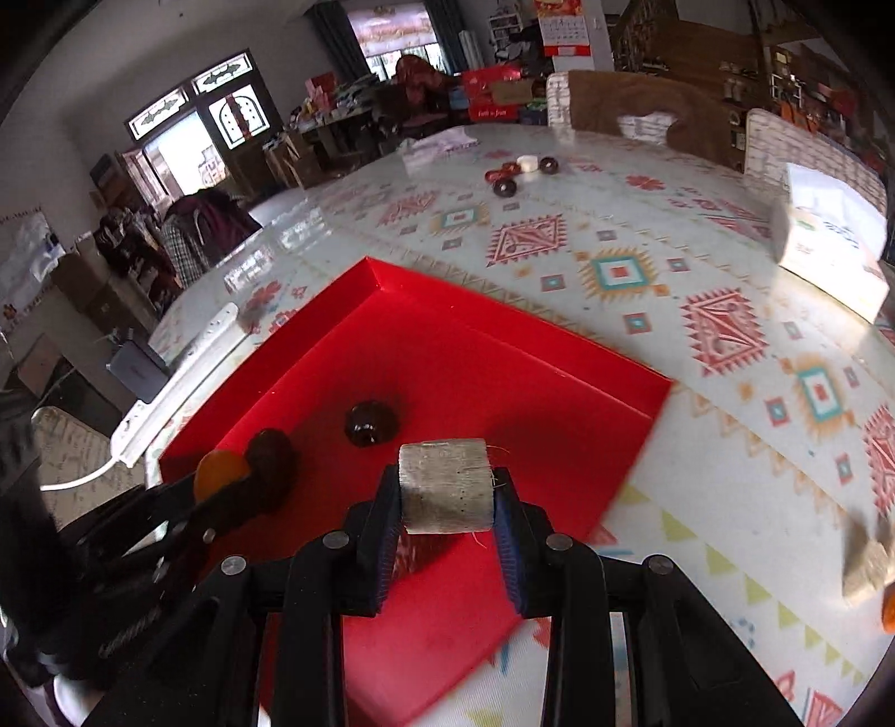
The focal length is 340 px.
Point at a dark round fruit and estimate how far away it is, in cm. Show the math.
Location: (371, 423)
Opposite edges: (345, 429), (396, 416)
Size in pixels = √((396 - 345)² + (429 - 416)²) = 53 px
Real size ≈ 2.9 cm
Depth = focal length × real size / size in pixels = 340 × 2.9 / 53 = 18.6 cm
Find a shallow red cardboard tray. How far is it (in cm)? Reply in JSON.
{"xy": [566, 412], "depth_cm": 17.1}
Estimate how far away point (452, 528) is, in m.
0.109
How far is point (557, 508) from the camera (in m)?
0.145
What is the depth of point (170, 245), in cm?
72.9
